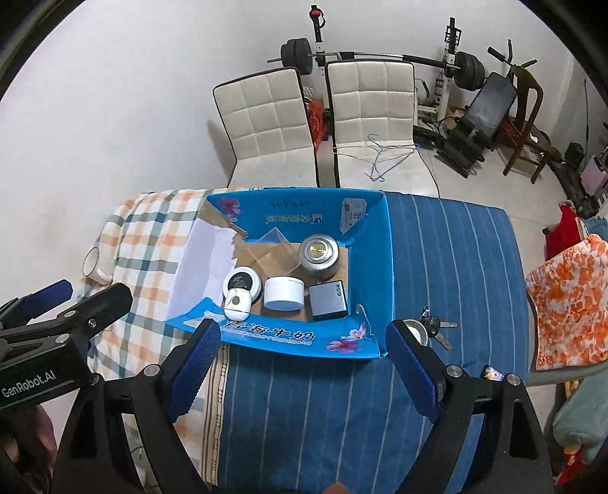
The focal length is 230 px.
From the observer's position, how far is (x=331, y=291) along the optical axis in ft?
1.214

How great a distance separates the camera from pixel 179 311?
351mm

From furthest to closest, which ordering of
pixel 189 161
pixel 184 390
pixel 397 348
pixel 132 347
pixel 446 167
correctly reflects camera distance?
1. pixel 446 167
2. pixel 189 161
3. pixel 132 347
4. pixel 397 348
5. pixel 184 390

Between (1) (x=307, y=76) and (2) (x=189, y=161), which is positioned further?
(1) (x=307, y=76)

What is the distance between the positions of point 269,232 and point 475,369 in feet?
1.555

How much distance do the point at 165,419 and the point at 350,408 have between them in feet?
1.148

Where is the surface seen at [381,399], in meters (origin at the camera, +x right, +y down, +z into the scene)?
(0.129, 0.228, 0.311)

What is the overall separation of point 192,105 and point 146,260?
81.8 cm

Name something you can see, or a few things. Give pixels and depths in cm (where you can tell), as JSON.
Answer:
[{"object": "black-lidded round jar", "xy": [243, 281], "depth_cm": 41.1}, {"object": "clear plastic box", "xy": [275, 251]}, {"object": "small metal cup", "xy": [414, 330]}, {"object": "white round tub", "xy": [284, 292], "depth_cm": 35.8}, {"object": "metal can", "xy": [319, 252], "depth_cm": 38.0}, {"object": "blue cardboard box", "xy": [274, 337], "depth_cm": 32.0}]

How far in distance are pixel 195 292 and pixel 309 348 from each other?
0.239 m

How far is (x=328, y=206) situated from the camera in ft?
1.273

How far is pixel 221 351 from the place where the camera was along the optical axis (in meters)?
0.391

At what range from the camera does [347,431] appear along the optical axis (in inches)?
11.67

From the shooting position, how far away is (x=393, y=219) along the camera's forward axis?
448mm

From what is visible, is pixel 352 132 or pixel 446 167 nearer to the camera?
pixel 352 132

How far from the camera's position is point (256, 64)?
1.256m

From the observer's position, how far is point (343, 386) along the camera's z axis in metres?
0.333

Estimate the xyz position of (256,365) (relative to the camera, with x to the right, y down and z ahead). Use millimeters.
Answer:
(-78, 187, 371)
